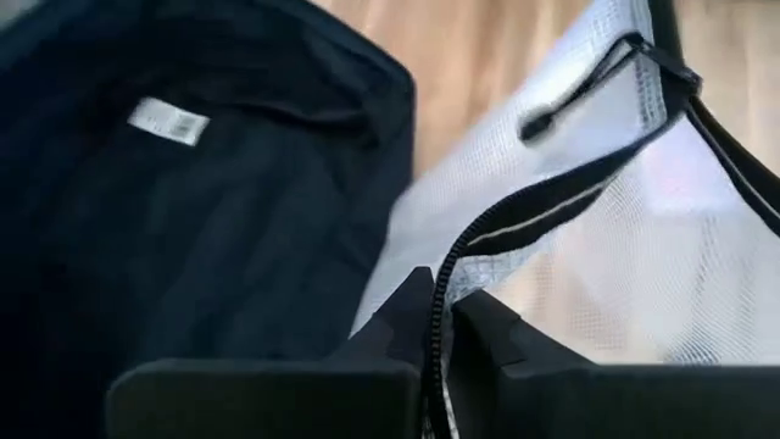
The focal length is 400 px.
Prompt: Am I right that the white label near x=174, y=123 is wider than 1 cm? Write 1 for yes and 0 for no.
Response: 1

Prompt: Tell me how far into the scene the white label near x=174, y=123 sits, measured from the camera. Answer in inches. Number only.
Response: 14.1

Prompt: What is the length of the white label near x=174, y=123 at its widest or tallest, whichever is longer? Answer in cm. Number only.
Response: 6.3

